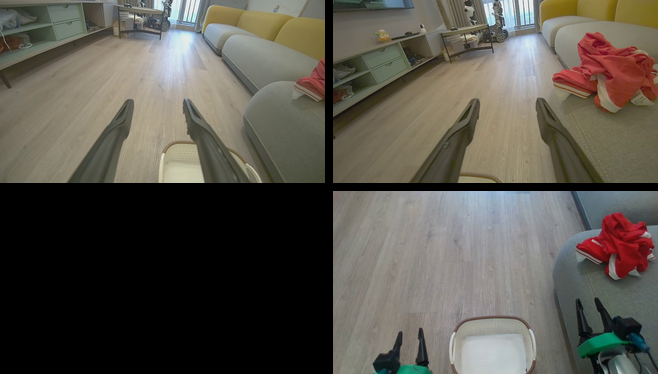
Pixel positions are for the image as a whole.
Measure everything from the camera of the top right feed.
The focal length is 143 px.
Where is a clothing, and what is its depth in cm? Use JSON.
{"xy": [613, 71], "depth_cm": 27.9}
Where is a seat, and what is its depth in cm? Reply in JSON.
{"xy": [638, 142], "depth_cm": 22.7}
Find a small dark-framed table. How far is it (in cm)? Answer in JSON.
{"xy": [470, 28], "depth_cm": 207.7}
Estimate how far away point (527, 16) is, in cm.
356.4
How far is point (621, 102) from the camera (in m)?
0.274
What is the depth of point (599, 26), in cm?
114.1
